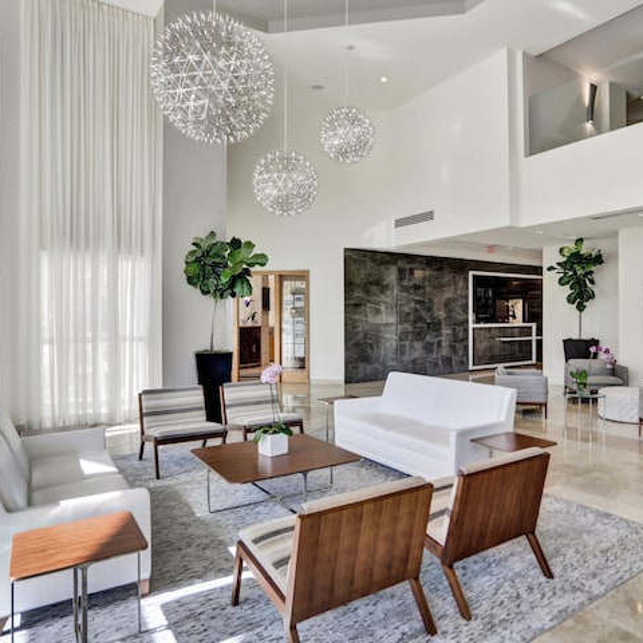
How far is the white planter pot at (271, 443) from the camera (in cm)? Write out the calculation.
Opposite edges: (257, 445), (289, 445)
Actual size ≈ 24.9 cm
Apparent size = 289 - 257 = 32 px
Focal length ≈ 510 px
Depth = focal length * actual size / apparent size = 510 * 24.9 / 32 = 396.8 cm
